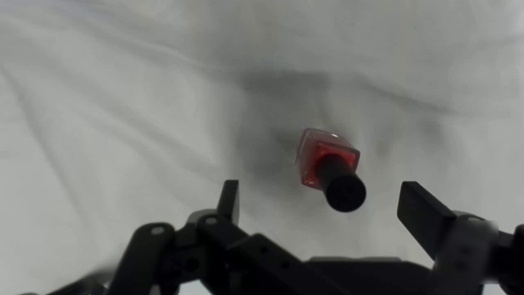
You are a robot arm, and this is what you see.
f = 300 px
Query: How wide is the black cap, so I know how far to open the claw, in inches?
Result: 0.7 inches
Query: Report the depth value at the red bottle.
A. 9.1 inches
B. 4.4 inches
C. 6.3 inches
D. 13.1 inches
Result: C
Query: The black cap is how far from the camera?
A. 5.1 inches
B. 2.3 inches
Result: A
